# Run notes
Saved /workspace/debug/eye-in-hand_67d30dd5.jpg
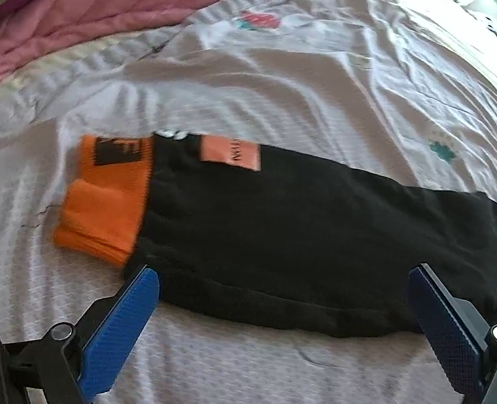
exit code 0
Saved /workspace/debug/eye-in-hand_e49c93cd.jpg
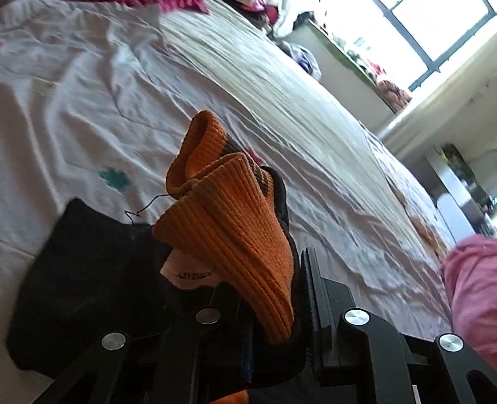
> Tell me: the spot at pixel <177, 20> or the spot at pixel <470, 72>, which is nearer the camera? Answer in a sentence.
The spot at pixel <177, 20> is nearer the lens.
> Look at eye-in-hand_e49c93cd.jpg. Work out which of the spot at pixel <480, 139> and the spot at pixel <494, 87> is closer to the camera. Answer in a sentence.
The closer one is the spot at pixel <494, 87>.
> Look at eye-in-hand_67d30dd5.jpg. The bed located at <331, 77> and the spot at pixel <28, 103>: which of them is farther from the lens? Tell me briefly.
Looks like the bed located at <331, 77>.
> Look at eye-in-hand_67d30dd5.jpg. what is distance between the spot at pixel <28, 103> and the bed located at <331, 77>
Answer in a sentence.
I get 28.1 centimetres.
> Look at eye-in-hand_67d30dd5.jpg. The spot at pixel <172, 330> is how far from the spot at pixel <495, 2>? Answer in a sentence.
That's roughly 303.9 centimetres.
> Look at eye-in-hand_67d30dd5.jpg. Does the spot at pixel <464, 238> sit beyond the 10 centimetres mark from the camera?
yes
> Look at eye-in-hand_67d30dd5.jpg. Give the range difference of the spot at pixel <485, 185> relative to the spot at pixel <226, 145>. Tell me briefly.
Roughly 8.5 centimetres farther from the camera.
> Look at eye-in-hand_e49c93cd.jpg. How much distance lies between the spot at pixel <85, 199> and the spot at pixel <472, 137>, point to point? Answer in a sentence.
It's about 363.6 centimetres.
